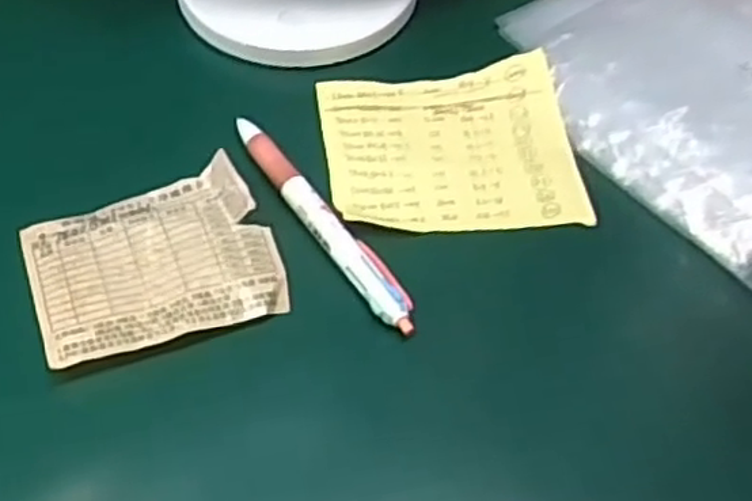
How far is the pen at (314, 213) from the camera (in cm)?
41.0
